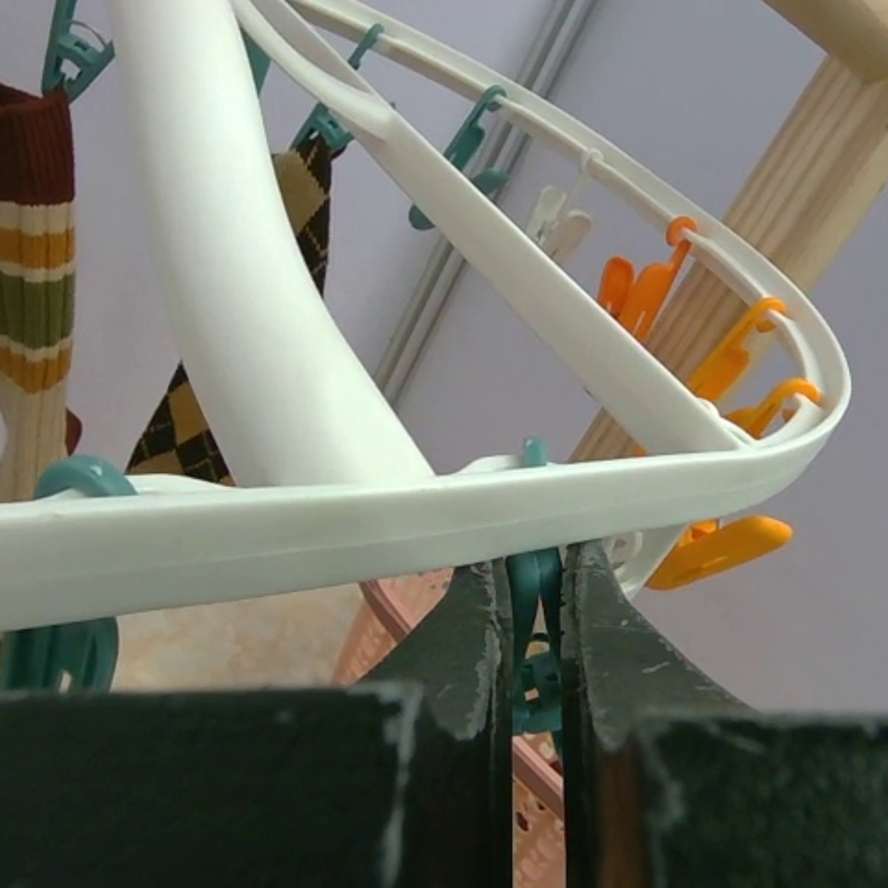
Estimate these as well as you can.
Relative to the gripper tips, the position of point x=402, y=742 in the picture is lower.
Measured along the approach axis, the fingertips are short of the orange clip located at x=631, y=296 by 14.4 cm.
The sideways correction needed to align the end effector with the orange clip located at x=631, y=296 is 3.1 cm to the right.
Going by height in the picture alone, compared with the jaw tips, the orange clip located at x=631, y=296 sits higher.
